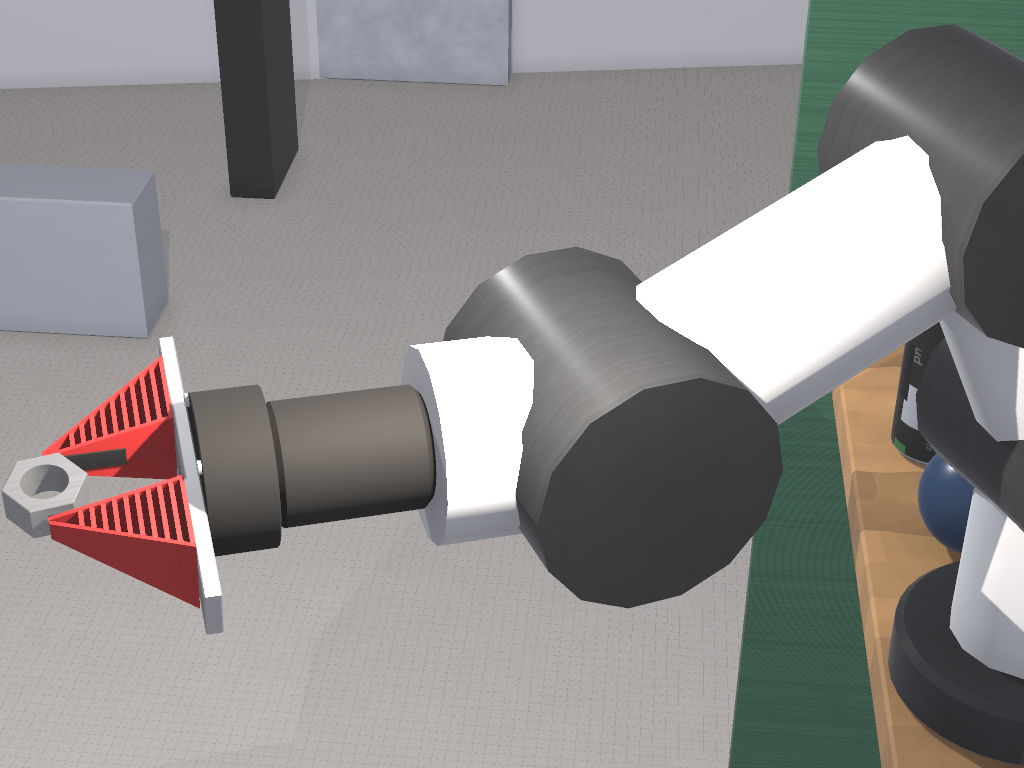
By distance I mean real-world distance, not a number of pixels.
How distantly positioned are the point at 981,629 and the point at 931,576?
67 mm

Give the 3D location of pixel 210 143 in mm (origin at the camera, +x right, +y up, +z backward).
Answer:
(-631, 503, -3538)

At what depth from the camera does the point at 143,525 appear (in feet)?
1.88

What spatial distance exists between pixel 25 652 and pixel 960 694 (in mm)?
1611

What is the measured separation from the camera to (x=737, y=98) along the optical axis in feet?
12.38

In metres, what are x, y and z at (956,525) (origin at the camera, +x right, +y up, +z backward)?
(0.244, -0.078, -0.926)

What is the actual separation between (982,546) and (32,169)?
2.31 metres

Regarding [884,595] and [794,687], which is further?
[794,687]

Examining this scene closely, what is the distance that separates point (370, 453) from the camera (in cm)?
60.0

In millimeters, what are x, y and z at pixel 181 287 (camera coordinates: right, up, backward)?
(-587, 172, -3005)

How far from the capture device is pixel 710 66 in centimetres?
393.5

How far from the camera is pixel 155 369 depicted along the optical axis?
62.8 cm

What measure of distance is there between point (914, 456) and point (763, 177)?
2448 millimetres

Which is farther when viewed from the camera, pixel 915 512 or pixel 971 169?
pixel 915 512

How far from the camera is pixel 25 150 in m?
3.50

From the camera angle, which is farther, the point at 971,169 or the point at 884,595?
the point at 884,595

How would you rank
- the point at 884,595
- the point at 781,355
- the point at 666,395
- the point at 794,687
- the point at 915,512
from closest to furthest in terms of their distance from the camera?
1. the point at 666,395
2. the point at 781,355
3. the point at 884,595
4. the point at 915,512
5. the point at 794,687

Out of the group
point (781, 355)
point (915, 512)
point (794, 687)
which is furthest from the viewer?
point (794, 687)

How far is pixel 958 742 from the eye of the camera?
82.3 centimetres

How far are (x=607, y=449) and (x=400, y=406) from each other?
0.08 m

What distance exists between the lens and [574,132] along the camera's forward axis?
11.825 feet

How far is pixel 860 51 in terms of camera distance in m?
1.38

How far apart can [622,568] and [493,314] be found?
0.11 meters
